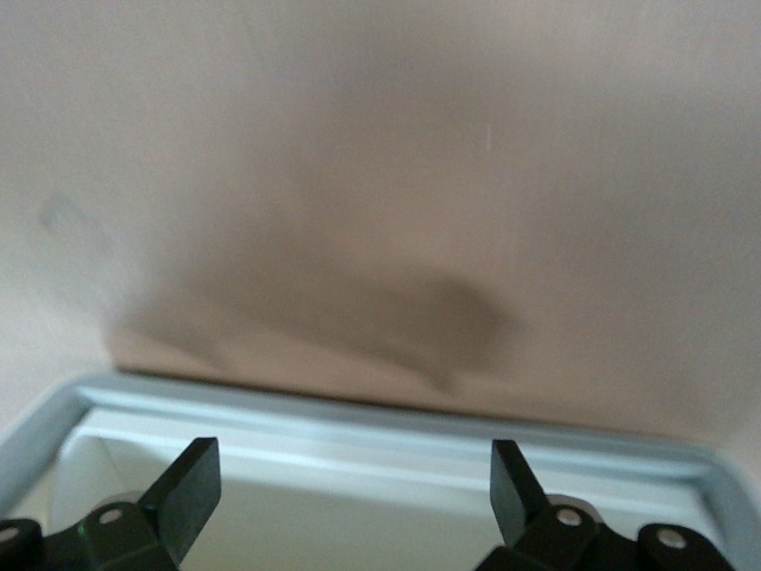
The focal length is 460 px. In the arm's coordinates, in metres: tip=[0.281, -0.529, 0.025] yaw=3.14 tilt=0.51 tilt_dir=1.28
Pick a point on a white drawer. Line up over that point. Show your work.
White drawer: at (392, 422)
Spot straight below the gripper: (373, 390)
Gap right in the image ~ 0.010 m
Gap up in the image ~ -0.008 m
Image right, in the arm's axes = (cos(yaw), sin(yaw)) = (cos(3.14), sin(3.14)) = (-1.000, 0.002)
Image up, in the arm's axes = (-sin(yaw), cos(yaw)) = (-0.002, -1.000)
Move = gap right * image right + gap up * image up = 0.010 * (-1.000, 0.002) + (-0.008) * (-0.002, -1.000) = (-0.010, 0.008) m
New position = tip + move = (0.281, -0.529) + (-0.010, 0.008) = (0.271, -0.521) m
Length of the move = sqrt((-0.010)**2 + 0.008**2) = 0.013 m
Lined up to begin with (within 0.02 m)? 0.013 < 0.02, so yes
